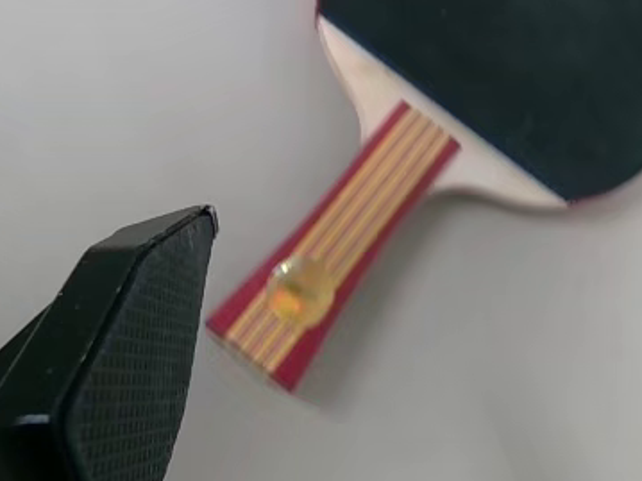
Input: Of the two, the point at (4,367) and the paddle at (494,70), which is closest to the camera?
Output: point at (4,367)
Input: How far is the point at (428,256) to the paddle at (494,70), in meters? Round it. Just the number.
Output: 0.07
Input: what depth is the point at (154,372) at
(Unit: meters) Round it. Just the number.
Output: 0.08
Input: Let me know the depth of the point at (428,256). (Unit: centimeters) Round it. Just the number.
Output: 24
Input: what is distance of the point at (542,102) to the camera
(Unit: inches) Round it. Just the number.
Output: 9
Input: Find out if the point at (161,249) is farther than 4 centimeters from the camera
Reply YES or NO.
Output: YES
